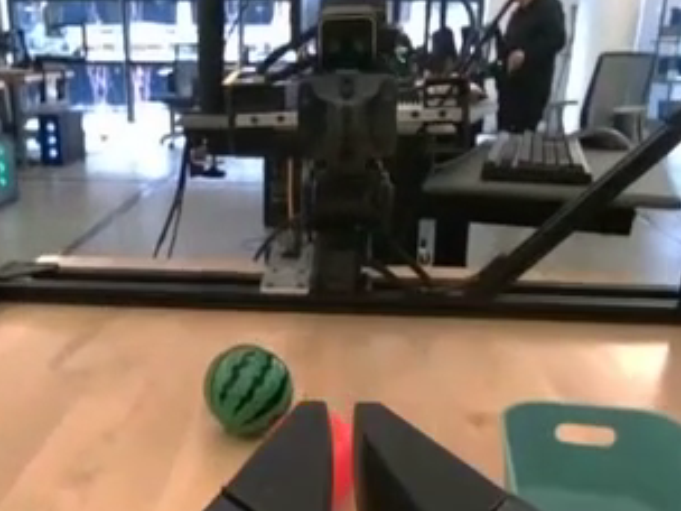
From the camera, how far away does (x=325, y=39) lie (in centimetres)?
57.2

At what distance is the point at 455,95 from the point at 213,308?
339 mm

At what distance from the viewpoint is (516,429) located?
17.29 inches

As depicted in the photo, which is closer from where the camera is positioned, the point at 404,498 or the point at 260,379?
the point at 404,498

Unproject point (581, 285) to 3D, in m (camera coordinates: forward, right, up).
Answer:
(0.809, 0.259, -0.034)

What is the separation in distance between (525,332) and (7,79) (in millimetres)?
4731

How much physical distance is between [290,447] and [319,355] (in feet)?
1.873

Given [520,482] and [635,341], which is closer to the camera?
[520,482]

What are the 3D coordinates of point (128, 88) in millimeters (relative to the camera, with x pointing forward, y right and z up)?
(5162, -1517, 1186)

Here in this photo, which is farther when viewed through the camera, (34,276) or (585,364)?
(34,276)

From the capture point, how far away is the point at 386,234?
29.45 inches

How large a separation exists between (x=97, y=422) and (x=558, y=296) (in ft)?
1.619

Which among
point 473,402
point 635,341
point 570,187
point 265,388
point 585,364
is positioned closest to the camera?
point 265,388

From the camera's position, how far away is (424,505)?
0.236 ft

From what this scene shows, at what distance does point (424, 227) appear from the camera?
1.185 meters

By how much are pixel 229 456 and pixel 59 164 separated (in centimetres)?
533.8

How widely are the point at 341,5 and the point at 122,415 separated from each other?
365mm

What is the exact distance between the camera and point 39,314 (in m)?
0.726

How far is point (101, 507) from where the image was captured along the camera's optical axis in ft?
1.358

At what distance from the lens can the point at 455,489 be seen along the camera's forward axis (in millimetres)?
75

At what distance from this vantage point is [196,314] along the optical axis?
74.1 centimetres

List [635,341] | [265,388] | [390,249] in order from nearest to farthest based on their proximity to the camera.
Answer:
1. [265,388]
2. [635,341]
3. [390,249]

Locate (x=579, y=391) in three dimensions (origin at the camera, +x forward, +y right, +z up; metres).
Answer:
(0.599, 0.192, -0.111)
